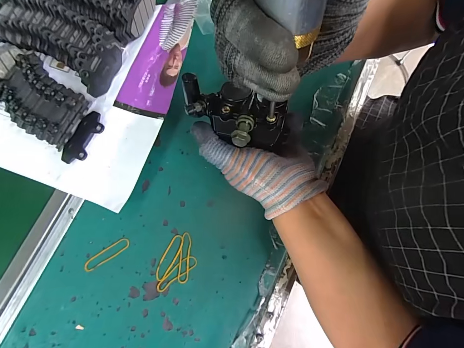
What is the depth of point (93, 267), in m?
0.312
